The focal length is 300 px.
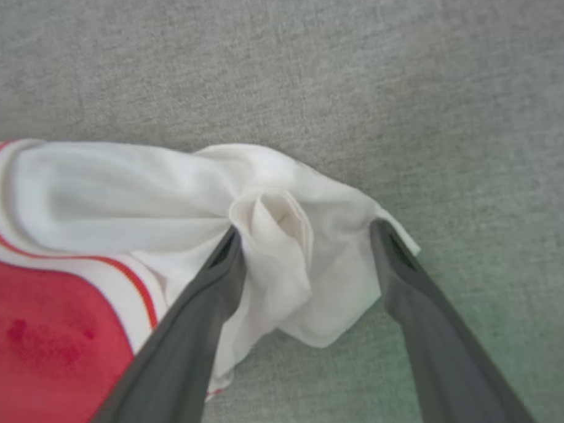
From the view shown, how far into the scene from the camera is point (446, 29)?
0.282 feet

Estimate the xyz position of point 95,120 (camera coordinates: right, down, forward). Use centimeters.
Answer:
(-6.7, -3.3, 11.2)

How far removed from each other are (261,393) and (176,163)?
0.085 m

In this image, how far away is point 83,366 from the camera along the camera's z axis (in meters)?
0.111

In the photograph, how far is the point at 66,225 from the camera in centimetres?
10.2

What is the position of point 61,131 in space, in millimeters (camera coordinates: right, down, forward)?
(-81, -30, 115)

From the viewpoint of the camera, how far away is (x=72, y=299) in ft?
0.369

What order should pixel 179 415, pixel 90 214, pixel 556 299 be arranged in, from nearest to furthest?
1. pixel 179 415
2. pixel 556 299
3. pixel 90 214

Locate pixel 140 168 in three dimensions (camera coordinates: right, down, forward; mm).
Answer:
(-45, -14, 100)

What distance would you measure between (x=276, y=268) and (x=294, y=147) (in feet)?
0.128

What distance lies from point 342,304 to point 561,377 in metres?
0.072

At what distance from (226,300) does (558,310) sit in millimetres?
100

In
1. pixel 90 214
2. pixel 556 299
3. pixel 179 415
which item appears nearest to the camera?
pixel 179 415

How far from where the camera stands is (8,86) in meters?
0.121

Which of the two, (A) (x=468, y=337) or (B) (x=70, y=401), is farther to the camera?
(B) (x=70, y=401)

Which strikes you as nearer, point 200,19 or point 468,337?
point 468,337

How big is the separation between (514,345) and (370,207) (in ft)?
0.205

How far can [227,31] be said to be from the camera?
0.100m

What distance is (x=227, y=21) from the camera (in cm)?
10.0

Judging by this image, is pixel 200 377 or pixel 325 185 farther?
pixel 325 185

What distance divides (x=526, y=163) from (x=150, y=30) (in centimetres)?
13.0

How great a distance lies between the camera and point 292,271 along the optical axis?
9.2 cm

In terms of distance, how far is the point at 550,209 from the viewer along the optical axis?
8.2 cm
